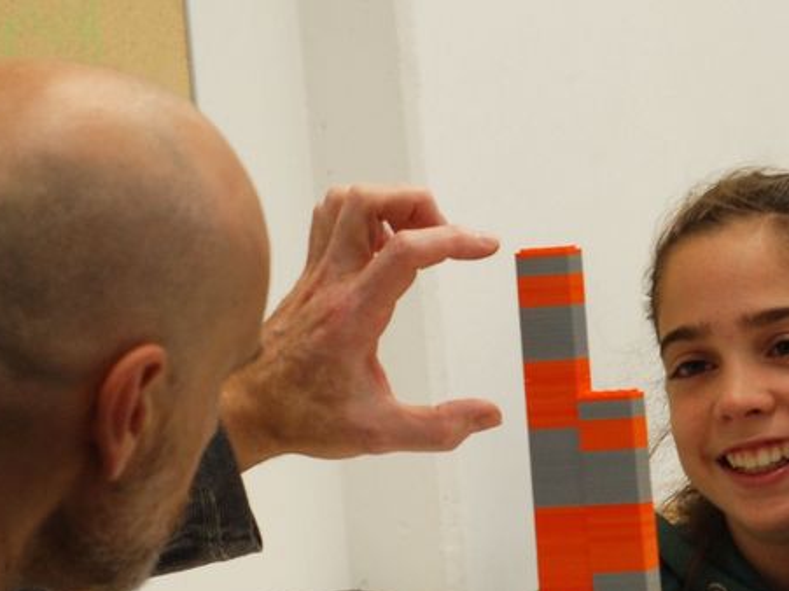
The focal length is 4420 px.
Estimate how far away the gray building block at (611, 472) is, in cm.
213.9
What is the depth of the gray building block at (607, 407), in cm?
213.5
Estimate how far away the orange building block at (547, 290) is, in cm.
215.1
